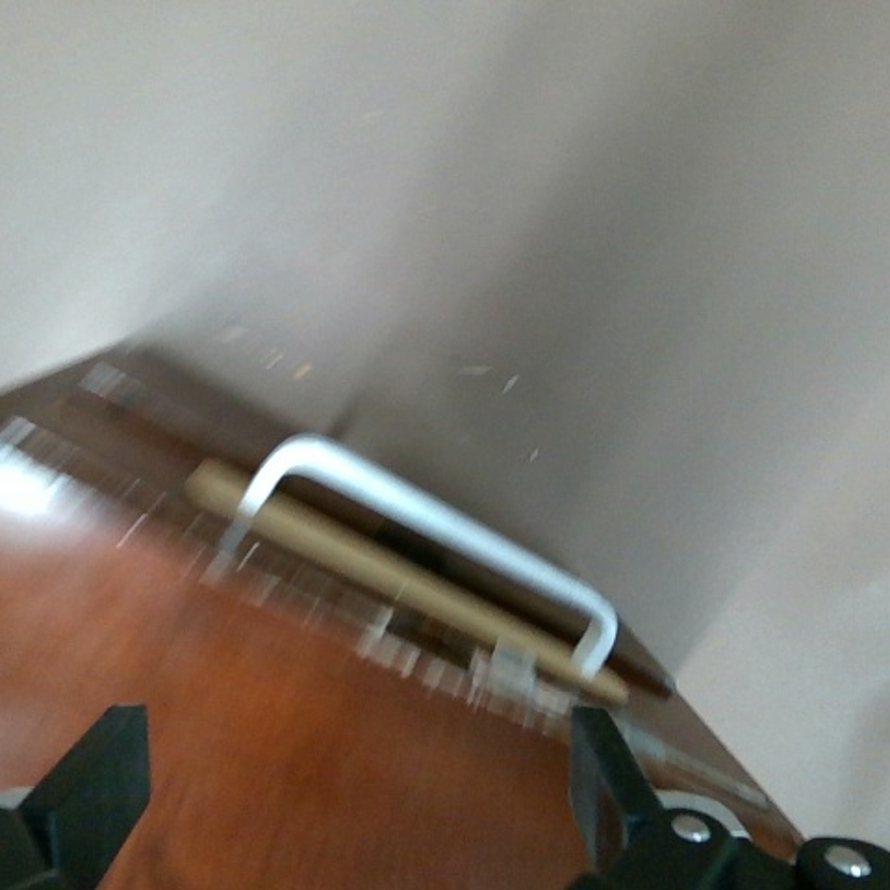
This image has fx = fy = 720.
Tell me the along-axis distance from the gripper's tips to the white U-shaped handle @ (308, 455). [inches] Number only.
4.5

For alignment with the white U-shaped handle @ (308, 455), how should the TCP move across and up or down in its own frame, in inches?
1.1 to the left, 2.0 up

